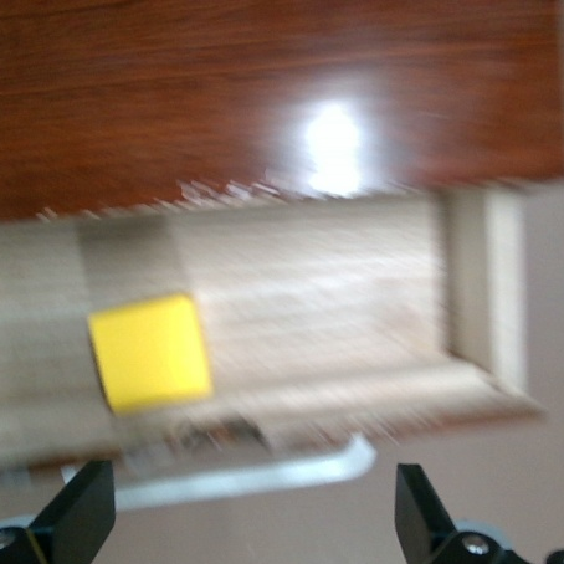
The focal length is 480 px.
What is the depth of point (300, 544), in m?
0.425
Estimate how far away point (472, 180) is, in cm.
21.0
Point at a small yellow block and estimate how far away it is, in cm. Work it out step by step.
Position in the image: (152, 359)
Opposite edges: (97, 365), (202, 343)
Size in pixels = sqrt((202 - 97)^2 + (365 - 343)^2) = 107 px
Actual size ≈ 5.9 cm
Depth = focal length * actual size / size in pixels = 480 * 5.9 / 107 = 26.5 cm
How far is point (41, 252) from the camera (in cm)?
27.4
